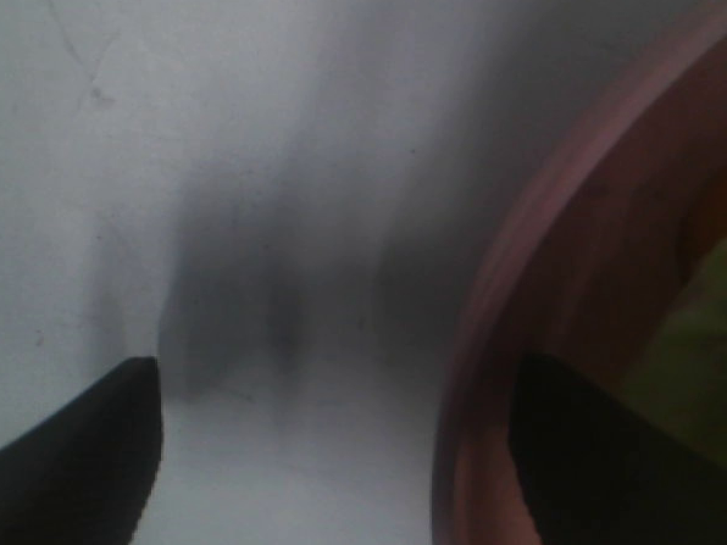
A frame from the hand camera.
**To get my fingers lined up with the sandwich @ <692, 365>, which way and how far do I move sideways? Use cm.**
6.0 centimeters to the right

